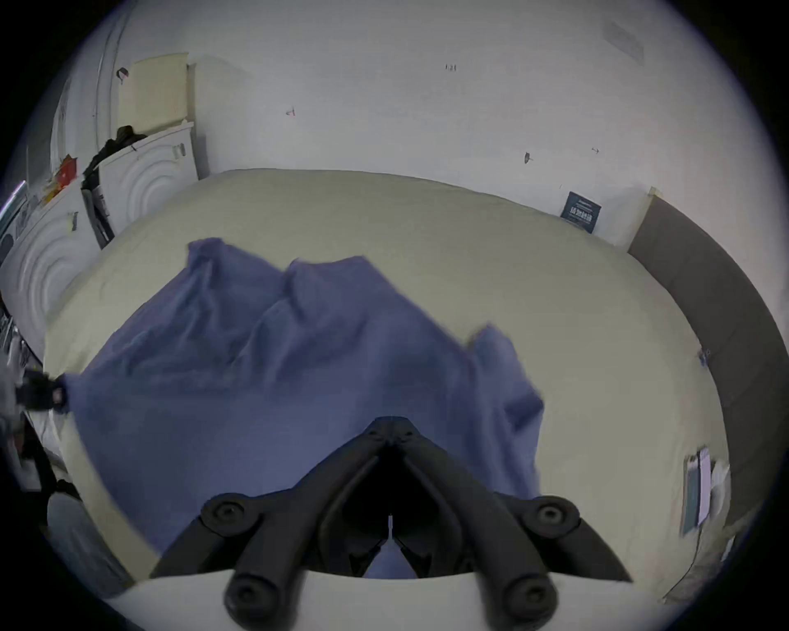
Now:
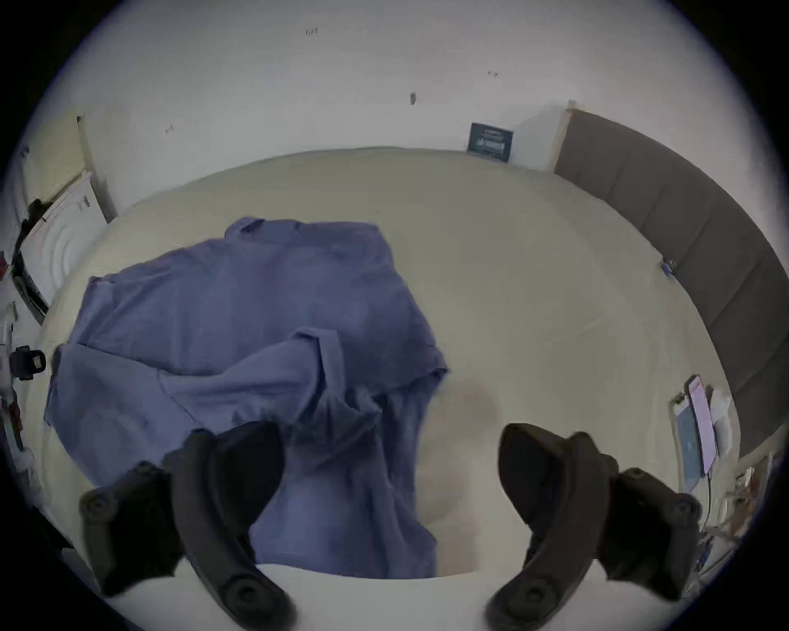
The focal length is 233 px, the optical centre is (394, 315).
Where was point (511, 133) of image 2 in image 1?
[599, 207]
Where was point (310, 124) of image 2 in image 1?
[432, 154]
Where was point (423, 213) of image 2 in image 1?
[550, 280]
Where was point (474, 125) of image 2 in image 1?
[571, 193]
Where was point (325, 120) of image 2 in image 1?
[447, 155]
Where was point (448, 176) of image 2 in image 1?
[556, 245]
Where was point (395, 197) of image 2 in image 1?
[527, 258]
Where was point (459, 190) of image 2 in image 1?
[567, 262]
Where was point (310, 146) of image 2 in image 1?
[426, 174]
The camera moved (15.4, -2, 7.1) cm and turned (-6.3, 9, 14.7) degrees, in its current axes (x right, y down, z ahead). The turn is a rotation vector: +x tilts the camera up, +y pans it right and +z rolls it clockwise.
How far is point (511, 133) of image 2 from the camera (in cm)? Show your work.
Match in image 1: (599, 207)
Lens distortion: too large to triangulate
Depth by eye ≈ 64.1 cm
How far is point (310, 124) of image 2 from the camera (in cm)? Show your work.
Match in image 1: (432, 154)
Lens distortion: too large to triangulate
Depth by eye ≈ 59.0 cm
